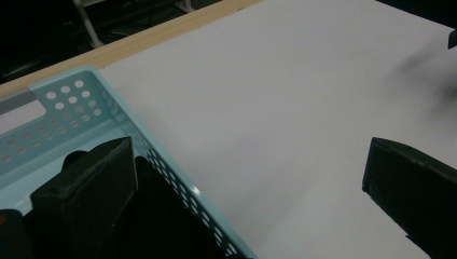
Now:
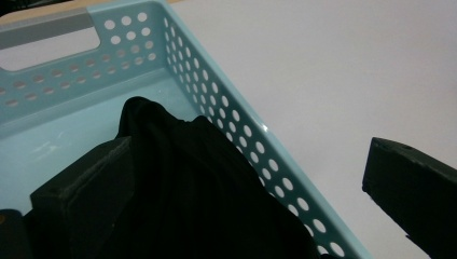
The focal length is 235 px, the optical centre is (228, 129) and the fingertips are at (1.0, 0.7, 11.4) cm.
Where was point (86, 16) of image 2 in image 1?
[28, 93]
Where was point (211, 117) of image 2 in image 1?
[147, 156]
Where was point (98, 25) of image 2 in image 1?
[41, 97]
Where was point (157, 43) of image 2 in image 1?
[99, 101]
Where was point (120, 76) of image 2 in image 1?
[71, 134]
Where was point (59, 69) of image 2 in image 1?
[13, 139]
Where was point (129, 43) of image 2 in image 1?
[73, 106]
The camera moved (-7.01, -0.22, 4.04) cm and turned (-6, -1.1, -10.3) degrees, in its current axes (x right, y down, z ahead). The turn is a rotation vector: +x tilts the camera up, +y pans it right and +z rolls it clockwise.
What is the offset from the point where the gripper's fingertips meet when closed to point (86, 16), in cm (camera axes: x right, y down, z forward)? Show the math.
In image 1: (28, 93)
Lens distortion: small
Without the rotation = (28, 93) rotated by (6, 1.1, 10.3) degrees = (42, 33)
Shift in x = 42 - 86 = -44 px
Pixels from centre = 42 - 228 = -186 px
Depth = (focal length * move right - pixels from centre * move ahead) / shift = (235 * (-7.01) - (-186) * 4.04) / (-44) = (-1647.35 - (-751.44)) / (-44) = -895.91 / (-44) = 20.4 cm
Right of the camera: about -12.5 cm
Down from the camera: about -9.9 cm
Offset = (right, down, depth) - fingertips = (-12.5, -9.9, 20.4) - (1.0, 0.7, 11.4) = (-13.5, -10.6, 9.0) cm
Between the fingers? no
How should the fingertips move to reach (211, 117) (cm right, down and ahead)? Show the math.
In image 1: (147, 156)
Lens distortion: small
Without the rotation = (147, 156) rotated by (6, 1.1, 10.3) degrees = (151, 117)
Shift in x = 151 - 211 = -60 px
Pixels from centre = 151 - 228 = -77 px
Depth = (focal length * move right - pixels from centre * move ahead) / shift = (235 * (-7.01) - (-77) * 4.04) / (-60) = (-1647.35 - (-311.08)) / (-60) = -1336.27 / (-60) = 22.3 cm
Right of the camera = (x - centre x) * depth / focal length = (211 - 228) * 22.3 / 235 = -1.6 cm
Down from the camera = (y - centre y) * depth / focal length = (117 - 129) * 22.3 / 235 = -1.1 cm
Offset = (right, down, depth) - fingertips = (-1.6, -1.1, 22.3) - (1.0, 0.7, 11.4) = (-2.6, -1.8, 10.9) cm
Between the fingers? no
